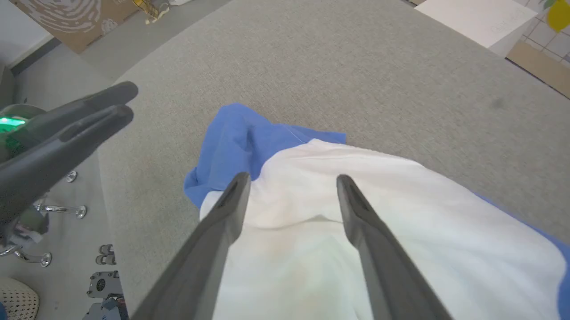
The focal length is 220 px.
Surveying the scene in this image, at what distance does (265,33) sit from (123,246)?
310mm

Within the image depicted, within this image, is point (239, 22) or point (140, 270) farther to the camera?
point (239, 22)

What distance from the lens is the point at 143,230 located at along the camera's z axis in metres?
0.219

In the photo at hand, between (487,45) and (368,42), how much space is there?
1.433ft

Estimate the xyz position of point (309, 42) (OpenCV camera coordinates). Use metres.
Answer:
(0.031, -0.149, 0.275)

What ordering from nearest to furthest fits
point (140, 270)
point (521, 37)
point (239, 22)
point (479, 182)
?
point (479, 182), point (140, 270), point (239, 22), point (521, 37)

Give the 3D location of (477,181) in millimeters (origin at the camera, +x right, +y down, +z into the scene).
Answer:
(151, 16, 169)

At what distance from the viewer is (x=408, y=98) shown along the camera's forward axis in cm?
21.1

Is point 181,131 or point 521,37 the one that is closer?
point 181,131

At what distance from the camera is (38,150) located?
106mm

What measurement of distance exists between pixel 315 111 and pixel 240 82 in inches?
4.27

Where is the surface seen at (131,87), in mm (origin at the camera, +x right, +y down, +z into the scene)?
(-109, -52, 154)

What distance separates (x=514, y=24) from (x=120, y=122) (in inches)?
30.85

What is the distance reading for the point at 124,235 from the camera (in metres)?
0.222

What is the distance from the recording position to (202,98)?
0.278 m

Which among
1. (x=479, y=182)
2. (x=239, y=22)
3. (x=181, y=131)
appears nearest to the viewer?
(x=479, y=182)

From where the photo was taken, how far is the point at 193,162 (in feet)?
0.781

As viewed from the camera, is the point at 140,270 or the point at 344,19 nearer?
the point at 140,270

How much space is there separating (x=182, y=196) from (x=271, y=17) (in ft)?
0.919

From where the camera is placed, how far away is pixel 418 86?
215mm

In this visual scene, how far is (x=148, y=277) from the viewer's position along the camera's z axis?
7.76 inches

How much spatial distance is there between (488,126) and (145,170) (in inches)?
13.62

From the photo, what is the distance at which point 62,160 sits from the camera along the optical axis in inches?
4.36
